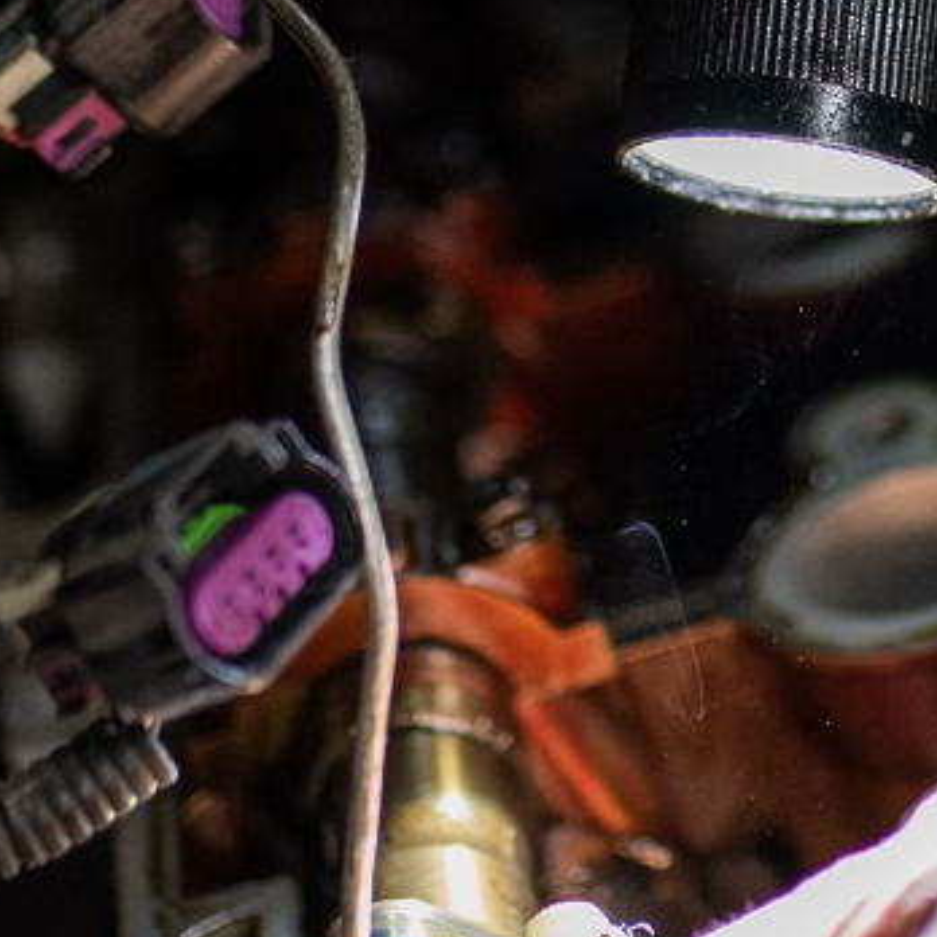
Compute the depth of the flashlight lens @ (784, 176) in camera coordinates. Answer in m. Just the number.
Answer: 0.379
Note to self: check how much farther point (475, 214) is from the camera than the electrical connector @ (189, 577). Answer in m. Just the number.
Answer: 0.145
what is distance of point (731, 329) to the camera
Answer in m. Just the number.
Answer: 0.474
